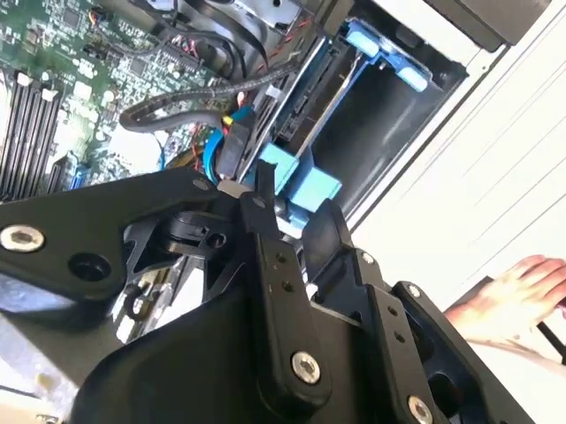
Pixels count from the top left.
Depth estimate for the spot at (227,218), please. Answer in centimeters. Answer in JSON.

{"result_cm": 11.3}

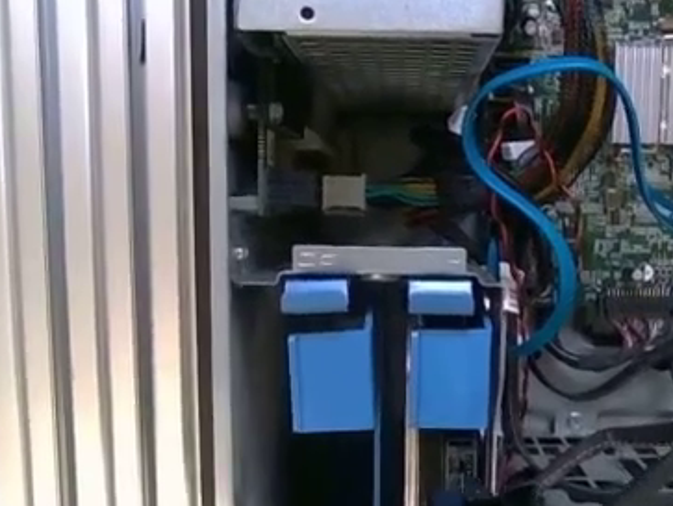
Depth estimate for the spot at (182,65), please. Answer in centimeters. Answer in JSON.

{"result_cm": 34.0}

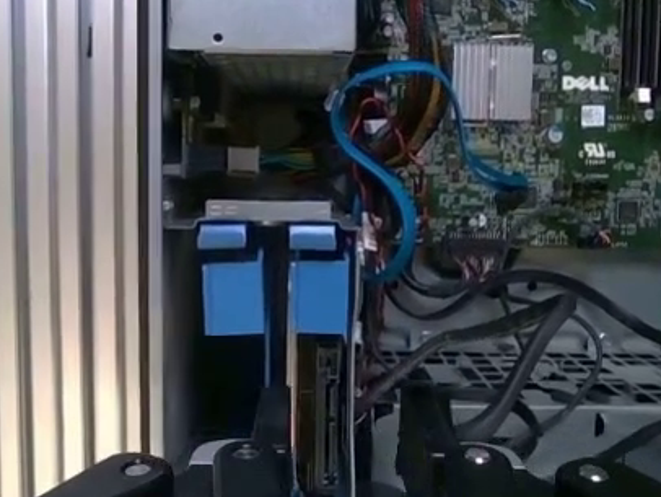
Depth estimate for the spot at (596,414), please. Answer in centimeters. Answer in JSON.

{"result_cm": 30.4}

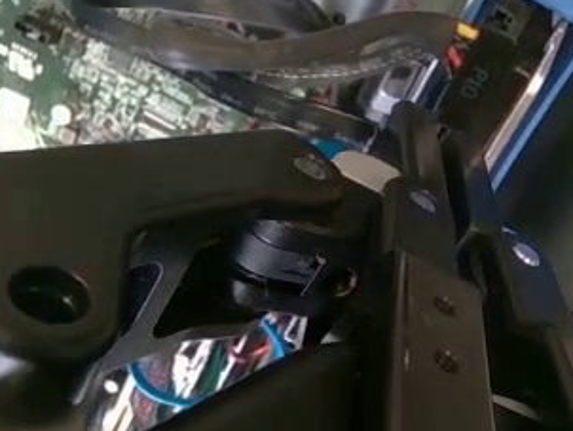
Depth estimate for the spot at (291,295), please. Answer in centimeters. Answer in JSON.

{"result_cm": 11.4}

